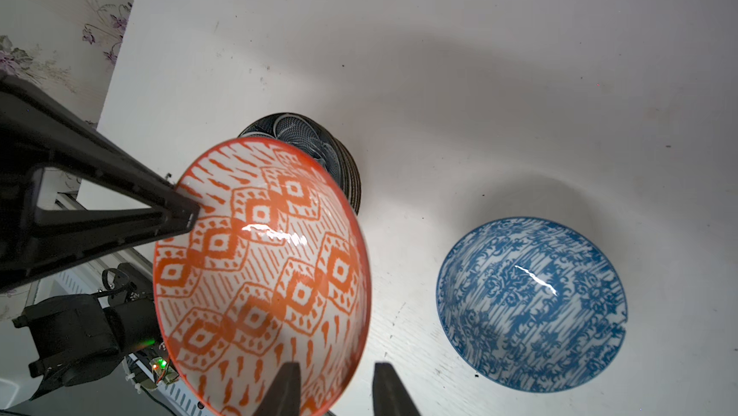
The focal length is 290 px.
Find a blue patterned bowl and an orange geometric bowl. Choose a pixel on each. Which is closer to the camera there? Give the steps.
Blue patterned bowl: pixel (531, 302), depth ≈ 24.3 cm
Orange geometric bowl: pixel (264, 278), depth ≈ 16.3 cm
Depths: 16.3 < 24.3
Closer: orange geometric bowl
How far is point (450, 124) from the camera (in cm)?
28.0
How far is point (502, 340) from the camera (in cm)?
24.2
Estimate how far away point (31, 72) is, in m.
0.42
